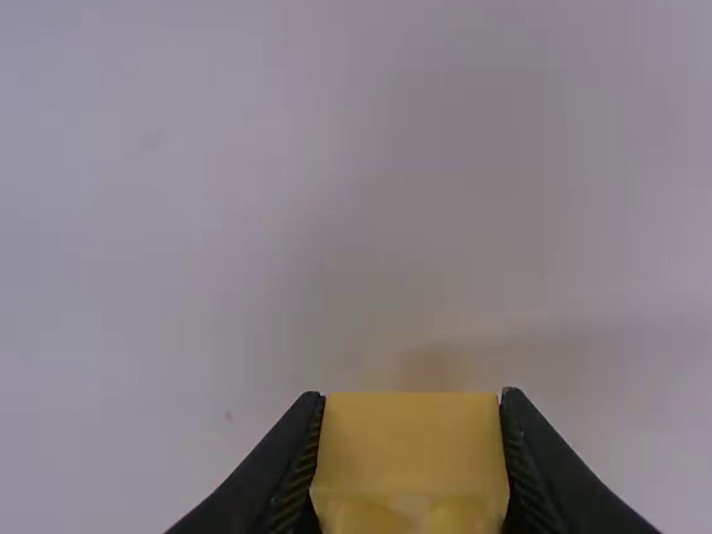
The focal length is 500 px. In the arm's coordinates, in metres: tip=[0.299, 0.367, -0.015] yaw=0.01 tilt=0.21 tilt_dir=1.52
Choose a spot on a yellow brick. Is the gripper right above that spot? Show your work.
Yellow brick: at (409, 444)
Going straight down, the gripper lands at: (409, 418)
Error right in the picture ≈ 0.000 m
Error up in the picture ≈ 0.003 m
Picture right, in the arm's axes = (cos(yaw), sin(yaw)) = (cos(0.01), sin(0.01)) = (1.000, 0.010)
Picture up, in the arm's axes = (-sin(yaw), cos(yaw)) = (-0.010, 1.000)
Move = error right · picture right + error up · picture up = 0.000 · (1.000, 0.010) + 0.003 · (-0.010, 1.000) = (0.000, 0.003) m
Goal = tip + move = (0.299, 0.367) + (0.000, 0.003) = (0.299, 0.370) m
Distance to move = √(0.000² + 0.003²) = 0.003 m
Lined up (within 0.02 m)? 0.003 < 0.02, so yes
